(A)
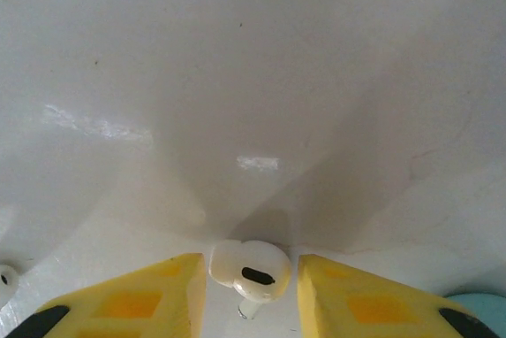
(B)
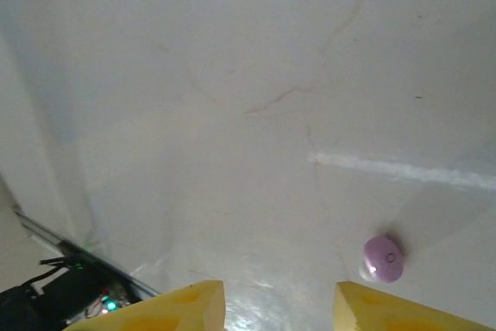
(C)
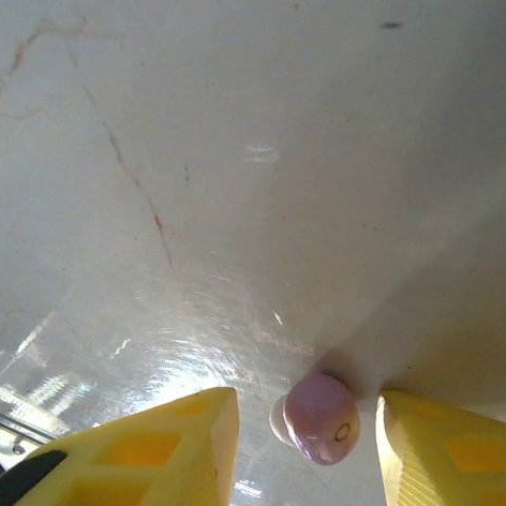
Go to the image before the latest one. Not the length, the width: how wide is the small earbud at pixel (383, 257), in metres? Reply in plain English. 0.017 m
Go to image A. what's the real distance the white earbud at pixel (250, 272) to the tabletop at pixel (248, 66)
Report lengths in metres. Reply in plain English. approx 0.053 m
